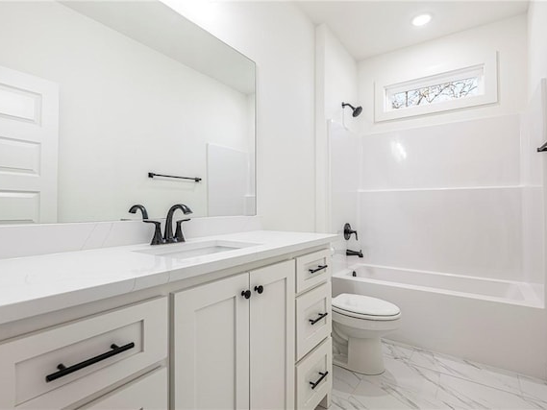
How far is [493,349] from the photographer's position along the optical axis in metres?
1.90

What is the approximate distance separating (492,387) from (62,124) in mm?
2520

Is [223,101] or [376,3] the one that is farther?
[376,3]

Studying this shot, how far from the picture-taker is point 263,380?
1.04 meters

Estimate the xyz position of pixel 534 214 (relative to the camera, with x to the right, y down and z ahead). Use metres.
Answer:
(1.95, 0.07, 2.15)

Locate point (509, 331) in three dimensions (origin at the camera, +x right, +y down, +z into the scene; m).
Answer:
(1.53, 0.82, 1.86)

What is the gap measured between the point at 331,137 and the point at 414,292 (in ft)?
4.56

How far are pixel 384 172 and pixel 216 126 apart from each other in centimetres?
204

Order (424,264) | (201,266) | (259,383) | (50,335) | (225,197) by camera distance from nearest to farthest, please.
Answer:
(50,335) → (201,266) → (259,383) → (225,197) → (424,264)

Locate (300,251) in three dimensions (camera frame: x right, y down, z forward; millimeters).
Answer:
(118, 201, 1267)

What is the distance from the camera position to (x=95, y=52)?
1114mm

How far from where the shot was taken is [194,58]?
1484 mm

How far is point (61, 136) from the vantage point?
1015 mm

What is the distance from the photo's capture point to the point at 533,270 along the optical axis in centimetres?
223

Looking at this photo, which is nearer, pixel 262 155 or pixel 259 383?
pixel 259 383

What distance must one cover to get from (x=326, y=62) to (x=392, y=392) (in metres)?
2.45

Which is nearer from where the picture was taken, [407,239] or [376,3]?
[376,3]

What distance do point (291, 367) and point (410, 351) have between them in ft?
4.52

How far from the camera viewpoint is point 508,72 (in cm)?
246

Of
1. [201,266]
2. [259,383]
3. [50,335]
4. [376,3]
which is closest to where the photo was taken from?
[50,335]

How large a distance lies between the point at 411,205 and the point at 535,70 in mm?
1347

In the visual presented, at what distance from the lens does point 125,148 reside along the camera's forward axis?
1.20 meters

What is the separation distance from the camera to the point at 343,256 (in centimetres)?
277
